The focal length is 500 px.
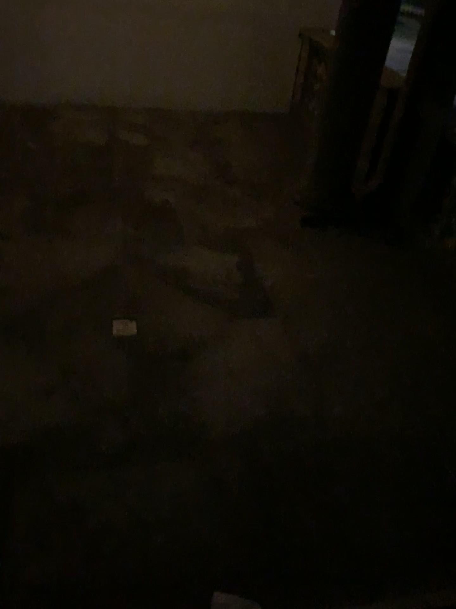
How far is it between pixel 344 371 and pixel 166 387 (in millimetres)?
1031

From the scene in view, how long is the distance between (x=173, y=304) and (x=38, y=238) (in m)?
1.25

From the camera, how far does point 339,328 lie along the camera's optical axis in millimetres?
3205

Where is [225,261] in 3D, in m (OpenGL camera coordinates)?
(-0.01, 0.27, -3.70)

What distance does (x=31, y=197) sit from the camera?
419 centimetres

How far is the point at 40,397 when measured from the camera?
252cm

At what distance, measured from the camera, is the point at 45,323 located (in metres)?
2.95

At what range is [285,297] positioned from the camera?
341cm

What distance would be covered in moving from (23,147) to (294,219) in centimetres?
276

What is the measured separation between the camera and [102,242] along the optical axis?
3.74 metres

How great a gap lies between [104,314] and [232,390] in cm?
96

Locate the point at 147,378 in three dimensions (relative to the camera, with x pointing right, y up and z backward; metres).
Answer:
(-0.43, -0.43, -2.70)

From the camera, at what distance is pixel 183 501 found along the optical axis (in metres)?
2.14

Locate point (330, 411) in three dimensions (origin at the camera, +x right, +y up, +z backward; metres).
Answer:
(0.54, -0.60, -2.65)

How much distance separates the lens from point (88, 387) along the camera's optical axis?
2600mm

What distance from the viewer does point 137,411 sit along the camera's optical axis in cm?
251

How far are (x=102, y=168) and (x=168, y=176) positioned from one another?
0.63 metres
